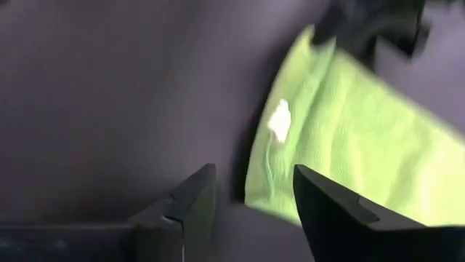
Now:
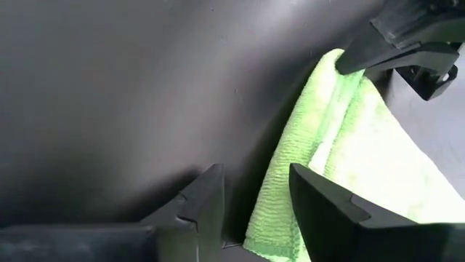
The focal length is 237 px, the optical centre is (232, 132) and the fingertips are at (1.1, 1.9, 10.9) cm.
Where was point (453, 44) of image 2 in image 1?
[413, 3]
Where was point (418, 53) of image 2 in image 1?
[380, 16]
